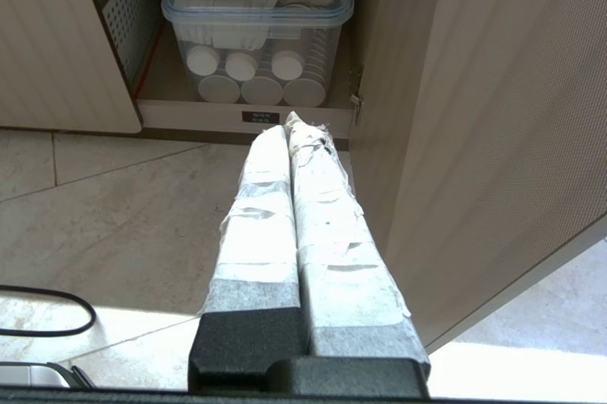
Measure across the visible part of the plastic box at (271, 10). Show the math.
Actual size ~ 29.9 cm
Endpoints: (162, 10), (352, 10)
Size in pixels = 352 - 162 = 190 px
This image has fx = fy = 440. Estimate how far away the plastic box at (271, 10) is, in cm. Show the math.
Depth = focal length * actual size / size in pixels = 440 * 29.9 / 190 = 69.2 cm
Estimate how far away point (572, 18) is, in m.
0.220
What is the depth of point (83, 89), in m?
0.789
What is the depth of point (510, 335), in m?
0.687
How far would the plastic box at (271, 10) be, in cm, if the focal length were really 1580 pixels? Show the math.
Depth = focal length * actual size / size in pixels = 1580 * 29.9 / 190 = 248.6 cm
